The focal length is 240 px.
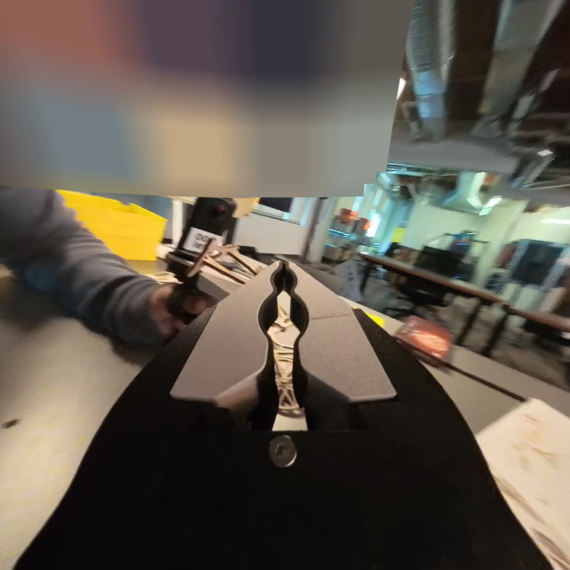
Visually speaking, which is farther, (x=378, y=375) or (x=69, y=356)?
(x=69, y=356)

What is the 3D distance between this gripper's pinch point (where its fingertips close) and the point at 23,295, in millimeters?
365

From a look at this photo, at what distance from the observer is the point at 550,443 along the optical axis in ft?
0.75

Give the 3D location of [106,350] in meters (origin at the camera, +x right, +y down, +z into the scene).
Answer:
(-0.187, 0.069, 0.251)

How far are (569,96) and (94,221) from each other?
5346 millimetres

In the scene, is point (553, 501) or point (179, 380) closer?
point (179, 380)

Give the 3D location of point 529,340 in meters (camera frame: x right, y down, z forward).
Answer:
(4.015, 0.919, 3.928)

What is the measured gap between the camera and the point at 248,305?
0.10 metres

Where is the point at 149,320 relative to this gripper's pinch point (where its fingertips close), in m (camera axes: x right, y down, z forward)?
(-0.144, 0.051, 0.102)

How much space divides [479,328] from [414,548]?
505.3cm

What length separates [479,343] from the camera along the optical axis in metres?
3.07

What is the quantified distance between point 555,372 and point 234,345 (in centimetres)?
423.4

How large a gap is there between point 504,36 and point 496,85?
73.4 cm

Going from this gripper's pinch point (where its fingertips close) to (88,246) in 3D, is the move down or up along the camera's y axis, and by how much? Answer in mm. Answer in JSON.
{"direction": "up", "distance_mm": 38}

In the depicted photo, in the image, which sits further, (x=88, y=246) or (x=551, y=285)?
(x=551, y=285)

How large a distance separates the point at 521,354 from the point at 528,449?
4.06 metres

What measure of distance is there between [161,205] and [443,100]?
382.1 centimetres

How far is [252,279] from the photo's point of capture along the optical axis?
115 mm

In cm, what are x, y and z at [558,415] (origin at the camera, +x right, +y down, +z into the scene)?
(27.7, 13.3, 24.3)

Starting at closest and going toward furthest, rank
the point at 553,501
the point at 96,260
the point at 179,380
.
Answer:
the point at 179,380 < the point at 553,501 < the point at 96,260

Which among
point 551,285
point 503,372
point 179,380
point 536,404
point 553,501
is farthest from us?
point 551,285

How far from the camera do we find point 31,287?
326 mm

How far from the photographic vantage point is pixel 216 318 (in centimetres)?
9.1

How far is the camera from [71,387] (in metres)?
0.20

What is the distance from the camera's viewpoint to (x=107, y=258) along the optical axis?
329mm

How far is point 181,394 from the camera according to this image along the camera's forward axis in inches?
2.57

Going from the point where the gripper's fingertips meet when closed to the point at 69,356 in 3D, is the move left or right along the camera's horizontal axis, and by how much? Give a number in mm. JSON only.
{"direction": "left", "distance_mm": 207}
